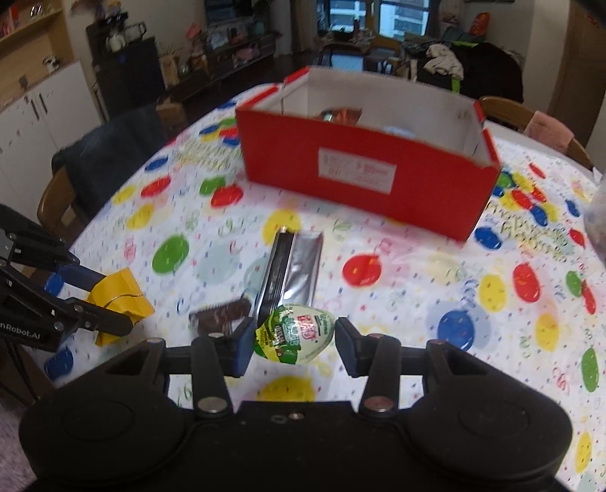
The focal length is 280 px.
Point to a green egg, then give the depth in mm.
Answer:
(294,335), 140 mm

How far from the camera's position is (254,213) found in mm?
321

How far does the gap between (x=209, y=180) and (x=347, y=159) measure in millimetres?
200

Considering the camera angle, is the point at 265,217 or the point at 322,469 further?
the point at 265,217

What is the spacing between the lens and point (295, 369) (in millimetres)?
211

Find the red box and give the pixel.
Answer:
[364,178]

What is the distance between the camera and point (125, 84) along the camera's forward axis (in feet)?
5.122

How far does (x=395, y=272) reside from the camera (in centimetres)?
26.3

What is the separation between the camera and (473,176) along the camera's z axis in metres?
0.215

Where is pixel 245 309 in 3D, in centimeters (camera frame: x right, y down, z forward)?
(-4.6, 4.5, 24.3)

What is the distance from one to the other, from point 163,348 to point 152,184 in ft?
1.218

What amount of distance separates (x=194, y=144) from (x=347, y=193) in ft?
0.994

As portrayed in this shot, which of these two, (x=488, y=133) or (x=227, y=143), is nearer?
(x=488, y=133)

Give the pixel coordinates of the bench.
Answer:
(398,303)

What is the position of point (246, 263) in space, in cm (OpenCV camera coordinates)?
(-5.1, 0.6, 27.9)

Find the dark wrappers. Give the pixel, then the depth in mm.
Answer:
(292, 269), 248 mm

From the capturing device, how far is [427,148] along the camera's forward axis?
0.715ft

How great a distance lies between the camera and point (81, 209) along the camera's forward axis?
19.13 inches

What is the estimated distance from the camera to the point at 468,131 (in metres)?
0.347

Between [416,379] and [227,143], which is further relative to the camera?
[227,143]

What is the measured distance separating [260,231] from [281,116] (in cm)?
12.5
